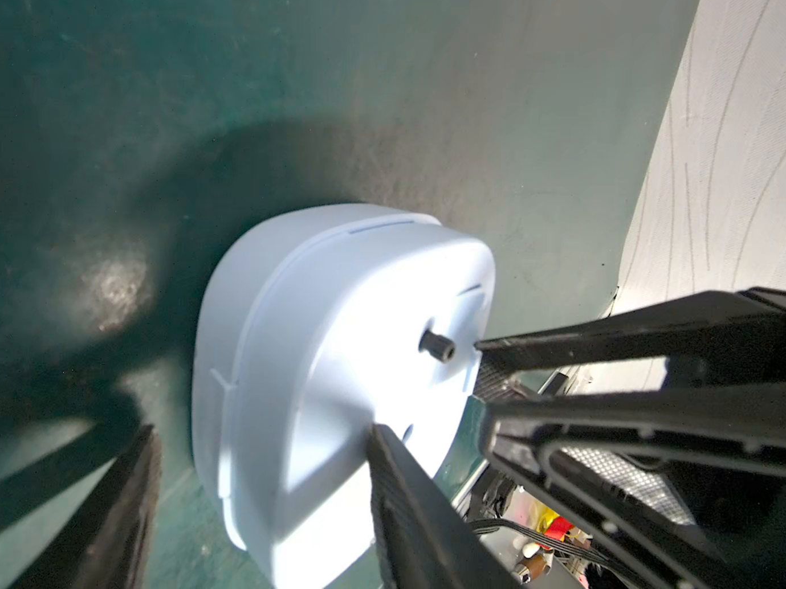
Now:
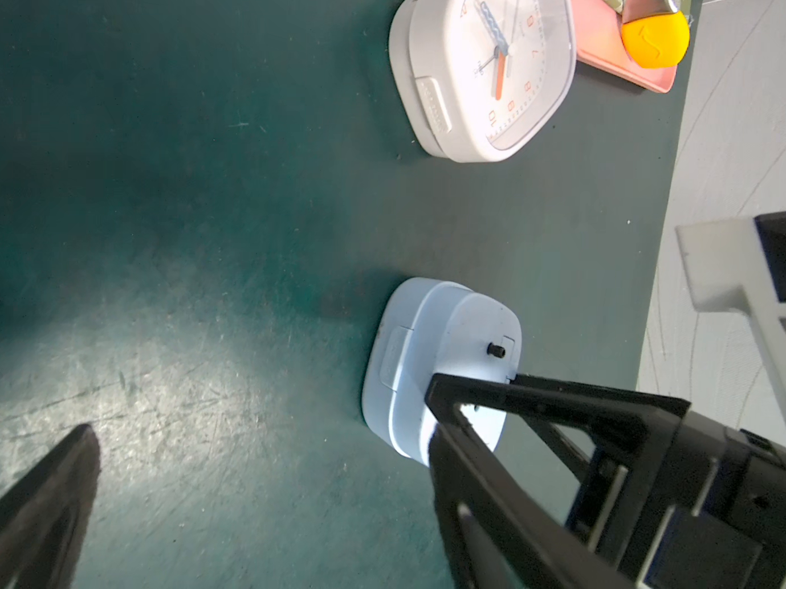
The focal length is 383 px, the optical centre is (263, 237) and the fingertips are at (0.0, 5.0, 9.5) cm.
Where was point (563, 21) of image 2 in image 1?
out of view
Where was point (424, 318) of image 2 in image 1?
[253, 357]
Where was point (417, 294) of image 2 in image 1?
[251, 281]
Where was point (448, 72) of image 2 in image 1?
out of view
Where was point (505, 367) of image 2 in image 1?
[463, 362]
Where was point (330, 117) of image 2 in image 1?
out of view
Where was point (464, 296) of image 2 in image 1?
[363, 275]
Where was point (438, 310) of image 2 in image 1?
[284, 332]
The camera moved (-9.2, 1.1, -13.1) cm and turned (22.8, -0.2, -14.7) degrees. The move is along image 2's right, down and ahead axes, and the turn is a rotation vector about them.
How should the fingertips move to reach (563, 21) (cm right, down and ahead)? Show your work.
Match in image 1: out of view, so can't triangulate
Estimated depth ≈ 19.3 cm
Right of the camera ≈ 15.2 cm
Down from the camera ≈ -10.2 cm
From the fingertips = (right, down, depth) - fingertips = (15.2, -10.2, 19.3) - (0.0, 5.0, 9.5) = (15.2, -15.2, 9.8) cm
Would the fingertips close on that exact spot? no
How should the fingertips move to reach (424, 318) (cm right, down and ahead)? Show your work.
Match in image 1: (253, 357)
Lens distortion: small
With the camera's turn undone = (253, 357) rotated by (-22.8, 0.2, 14.7) degrees = (192, 550)
Shift in x = 192 - 424 = -232 px
Pixels from centre = 192 - 263 = -71 px
Depth = (focal length * move right - pixels from centre * move ahead) / shift = (383 * (-9.2) - (-71) * (-13.1)) / (-232) = (-3523.6 - 930.1) / (-232) = -4453.7 / (-232) = 19.2 cm
Right of the camera ≈ 8.0 cm
Down from the camera ≈ 3.8 cm
From the fingertips = (right, down, depth) - fingertips = (8.0, 3.8, 19.2) - (0.0, 5.0, 9.5) = (8.0, -1.2, 9.7) cm
Would the fingertips close on that exact spot? no
